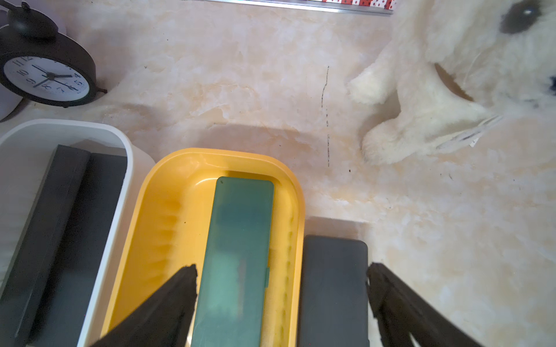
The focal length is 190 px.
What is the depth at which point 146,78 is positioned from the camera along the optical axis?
11.92 inches

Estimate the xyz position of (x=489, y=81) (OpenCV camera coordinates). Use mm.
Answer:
(127, -50, 117)

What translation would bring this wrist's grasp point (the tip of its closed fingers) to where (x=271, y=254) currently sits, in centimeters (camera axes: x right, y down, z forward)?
(-1.0, 4.3, 13.7)

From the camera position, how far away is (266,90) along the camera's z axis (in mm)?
292

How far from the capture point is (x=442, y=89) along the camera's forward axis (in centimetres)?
16.7

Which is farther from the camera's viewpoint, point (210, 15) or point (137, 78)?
point (210, 15)

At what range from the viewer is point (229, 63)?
30.5cm

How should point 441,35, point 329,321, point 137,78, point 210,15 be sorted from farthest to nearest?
1. point 210,15
2. point 137,78
3. point 329,321
4. point 441,35

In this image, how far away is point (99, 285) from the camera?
17.4cm

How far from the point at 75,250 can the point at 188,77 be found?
249mm

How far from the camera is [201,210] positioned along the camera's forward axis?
0.25 m

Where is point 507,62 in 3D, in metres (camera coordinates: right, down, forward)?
(0.123, -0.055, 0.105)

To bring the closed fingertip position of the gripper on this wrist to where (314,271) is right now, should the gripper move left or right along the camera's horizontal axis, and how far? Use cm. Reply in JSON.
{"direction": "right", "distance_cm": 3.6}

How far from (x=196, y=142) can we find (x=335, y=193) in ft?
0.66

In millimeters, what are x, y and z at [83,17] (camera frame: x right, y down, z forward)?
(-339, -247, 335)

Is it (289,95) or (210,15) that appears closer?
(289,95)

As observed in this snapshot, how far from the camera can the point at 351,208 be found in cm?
24.8

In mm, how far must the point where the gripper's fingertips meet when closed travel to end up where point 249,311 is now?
138

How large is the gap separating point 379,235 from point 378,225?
10 mm

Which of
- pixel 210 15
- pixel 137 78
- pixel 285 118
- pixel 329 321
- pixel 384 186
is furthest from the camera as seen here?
pixel 210 15

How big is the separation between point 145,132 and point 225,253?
0.671 ft

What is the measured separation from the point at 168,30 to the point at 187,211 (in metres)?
0.28

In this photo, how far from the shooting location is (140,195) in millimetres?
191

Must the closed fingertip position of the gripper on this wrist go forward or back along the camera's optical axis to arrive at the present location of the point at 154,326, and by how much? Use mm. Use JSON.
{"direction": "back", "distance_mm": 26}

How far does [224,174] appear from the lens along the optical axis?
24.0 cm

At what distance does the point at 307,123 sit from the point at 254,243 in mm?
166

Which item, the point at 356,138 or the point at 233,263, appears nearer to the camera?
the point at 233,263
